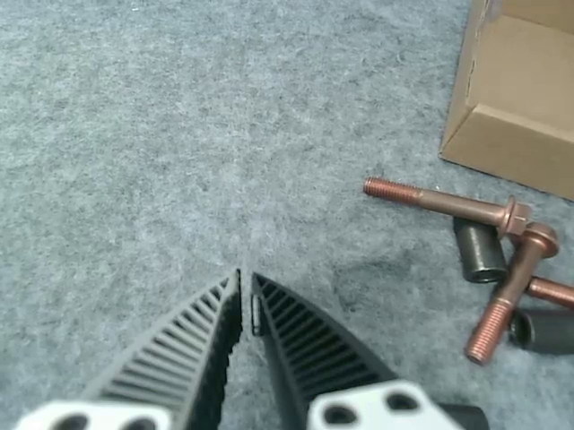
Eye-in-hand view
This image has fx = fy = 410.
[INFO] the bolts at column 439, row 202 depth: 188 millimeters.
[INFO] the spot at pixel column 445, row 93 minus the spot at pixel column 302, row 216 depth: 39 millimeters.
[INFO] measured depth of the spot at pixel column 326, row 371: 89 millimeters.
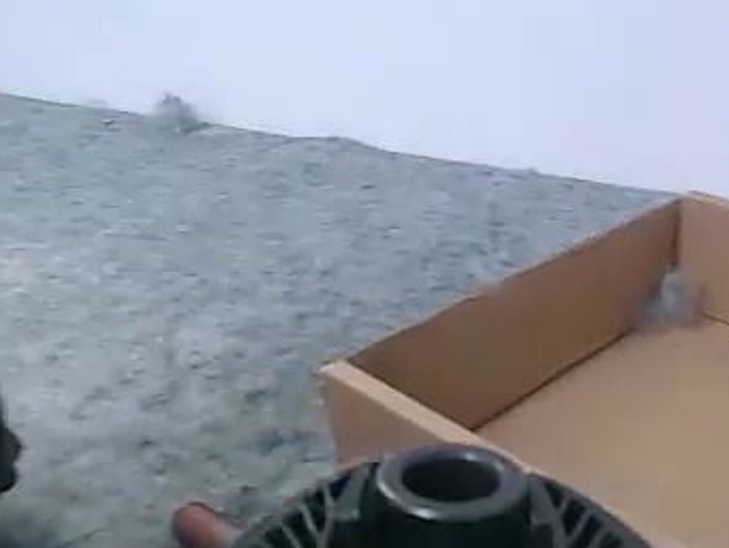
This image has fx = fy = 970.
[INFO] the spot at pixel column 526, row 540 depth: 115 millimeters.
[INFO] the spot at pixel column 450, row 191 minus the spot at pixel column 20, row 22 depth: -188 millimeters.
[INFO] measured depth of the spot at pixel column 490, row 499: 113 millimeters.
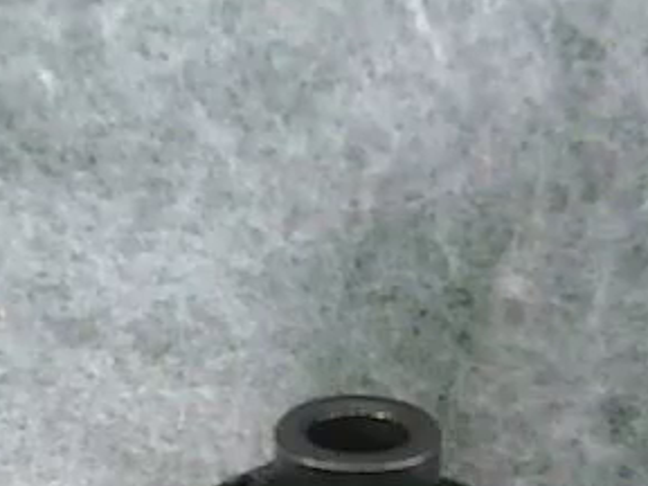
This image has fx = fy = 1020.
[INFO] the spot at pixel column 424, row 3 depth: 136 millimeters.
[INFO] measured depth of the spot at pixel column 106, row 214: 140 millimeters.
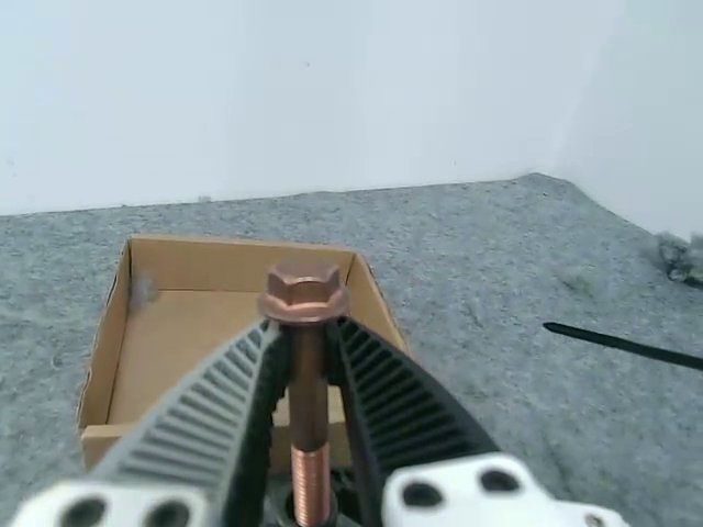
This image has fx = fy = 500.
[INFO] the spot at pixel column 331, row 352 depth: 119 millimeters.
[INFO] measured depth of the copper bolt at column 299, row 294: 111 millimeters.
